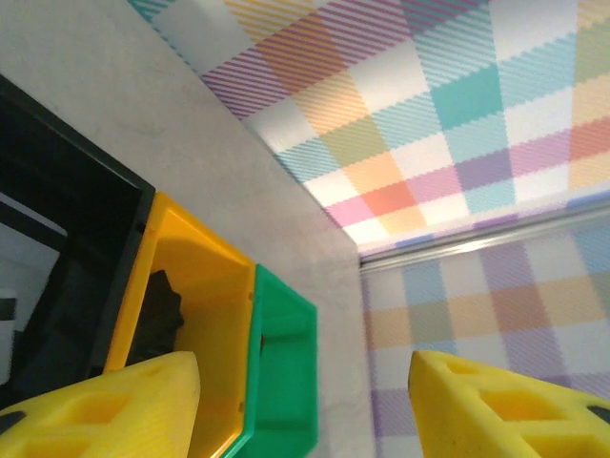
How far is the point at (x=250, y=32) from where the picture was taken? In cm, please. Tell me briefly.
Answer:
Looks like 45.0 centimetres.
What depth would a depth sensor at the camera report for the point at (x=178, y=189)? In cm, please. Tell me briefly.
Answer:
Around 39.1 centimetres.
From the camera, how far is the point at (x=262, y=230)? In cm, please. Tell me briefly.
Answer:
About 52.3 centimetres from the camera.
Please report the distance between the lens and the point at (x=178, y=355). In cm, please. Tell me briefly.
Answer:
Looks like 8.6 centimetres.
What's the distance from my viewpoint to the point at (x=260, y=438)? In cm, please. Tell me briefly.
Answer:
The camera is 37.2 centimetres from the point at (x=260, y=438).
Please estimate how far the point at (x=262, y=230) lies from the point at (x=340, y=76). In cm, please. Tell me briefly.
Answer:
~23.4 centimetres
